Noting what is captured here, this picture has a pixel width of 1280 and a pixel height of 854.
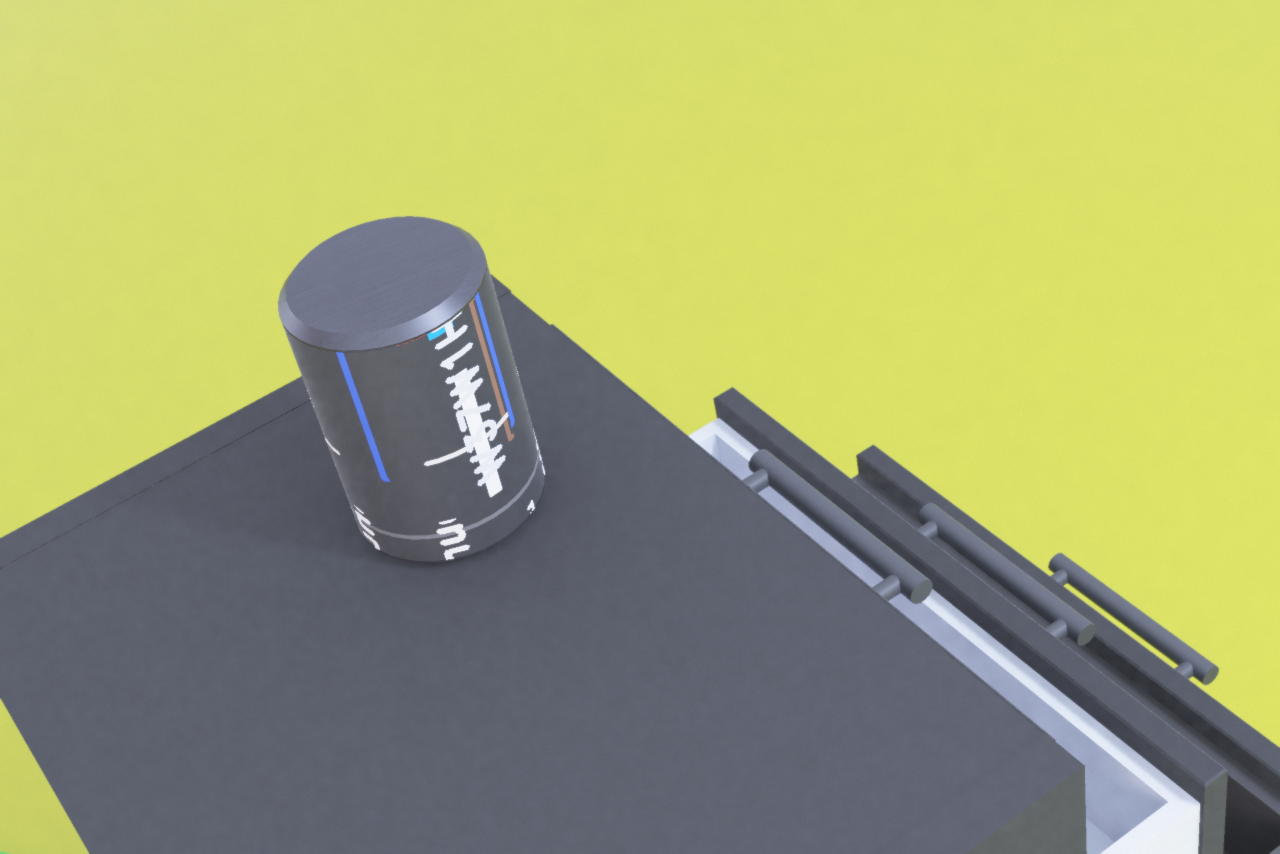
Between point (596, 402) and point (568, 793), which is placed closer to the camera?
point (568, 793)

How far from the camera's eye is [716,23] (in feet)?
6.193

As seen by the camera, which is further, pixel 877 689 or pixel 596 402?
pixel 596 402

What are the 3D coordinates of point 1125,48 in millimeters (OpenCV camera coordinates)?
(446, -347, 1728)

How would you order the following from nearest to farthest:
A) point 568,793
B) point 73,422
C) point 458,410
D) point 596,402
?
1. point 568,793
2. point 458,410
3. point 596,402
4. point 73,422

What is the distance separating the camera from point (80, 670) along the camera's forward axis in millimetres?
687

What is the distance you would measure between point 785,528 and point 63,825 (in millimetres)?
749

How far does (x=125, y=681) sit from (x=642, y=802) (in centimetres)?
20.4

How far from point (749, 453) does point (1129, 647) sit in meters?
0.197

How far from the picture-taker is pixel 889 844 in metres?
0.572

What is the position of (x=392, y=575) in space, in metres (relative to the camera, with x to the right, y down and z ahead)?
(-0.092, 0.055, 0.697)

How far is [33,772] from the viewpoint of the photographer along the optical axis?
4.221ft

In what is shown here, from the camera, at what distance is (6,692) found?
685 millimetres

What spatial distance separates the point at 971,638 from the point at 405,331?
0.294m

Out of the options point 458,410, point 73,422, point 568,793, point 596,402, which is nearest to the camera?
point 568,793

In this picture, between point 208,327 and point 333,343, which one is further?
point 208,327

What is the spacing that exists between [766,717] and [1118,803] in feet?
0.665

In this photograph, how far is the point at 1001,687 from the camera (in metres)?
0.781

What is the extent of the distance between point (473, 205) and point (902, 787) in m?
1.195

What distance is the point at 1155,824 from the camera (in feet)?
2.306

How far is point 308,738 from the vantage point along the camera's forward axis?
25.34 inches

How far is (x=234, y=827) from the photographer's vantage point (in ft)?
2.034

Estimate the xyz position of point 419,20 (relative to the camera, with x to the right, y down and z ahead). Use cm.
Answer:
(-23.4, -43.1, 199.8)
